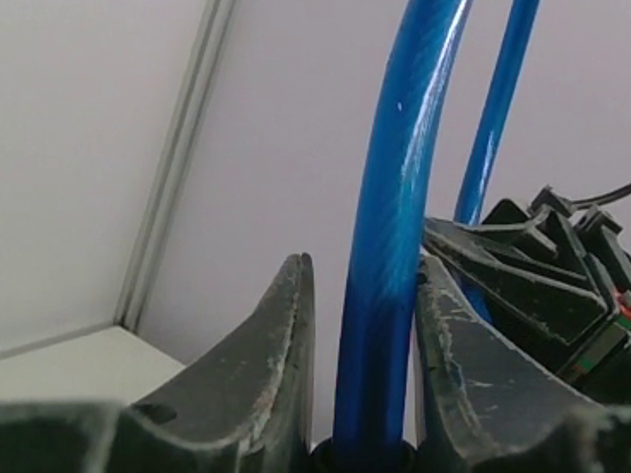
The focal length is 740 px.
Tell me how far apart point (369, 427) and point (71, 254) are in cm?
88.8

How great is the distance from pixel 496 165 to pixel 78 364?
0.549 metres

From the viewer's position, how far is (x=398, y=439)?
113mm

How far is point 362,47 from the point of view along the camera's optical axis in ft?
2.943

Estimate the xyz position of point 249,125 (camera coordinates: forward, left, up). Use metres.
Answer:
(0.981, 0.085, 0.148)

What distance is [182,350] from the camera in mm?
1062

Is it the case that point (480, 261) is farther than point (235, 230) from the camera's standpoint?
No

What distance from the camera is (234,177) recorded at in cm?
99.9

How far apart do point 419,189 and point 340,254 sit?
82.1 cm

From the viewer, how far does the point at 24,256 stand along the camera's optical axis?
879 millimetres

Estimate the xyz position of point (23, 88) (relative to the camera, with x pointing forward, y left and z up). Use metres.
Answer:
(0.775, 0.299, 0.154)

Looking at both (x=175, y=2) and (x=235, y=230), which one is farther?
(x=235, y=230)

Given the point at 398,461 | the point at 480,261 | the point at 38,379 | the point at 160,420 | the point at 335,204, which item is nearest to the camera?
the point at 160,420

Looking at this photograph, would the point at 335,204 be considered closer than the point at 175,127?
Yes

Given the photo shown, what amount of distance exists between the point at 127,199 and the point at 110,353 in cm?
19.8

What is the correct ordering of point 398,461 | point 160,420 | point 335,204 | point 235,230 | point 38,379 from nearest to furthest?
point 160,420
point 398,461
point 38,379
point 335,204
point 235,230

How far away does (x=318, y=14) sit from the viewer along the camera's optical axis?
0.921 metres

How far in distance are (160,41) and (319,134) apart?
228mm

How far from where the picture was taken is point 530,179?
2.679 feet

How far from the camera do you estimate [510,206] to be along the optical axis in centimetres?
40.4

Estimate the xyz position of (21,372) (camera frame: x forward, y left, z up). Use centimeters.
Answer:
(86.6, 32.7, -15.1)

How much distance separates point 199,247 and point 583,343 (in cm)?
80.4

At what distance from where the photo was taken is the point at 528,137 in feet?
2.670
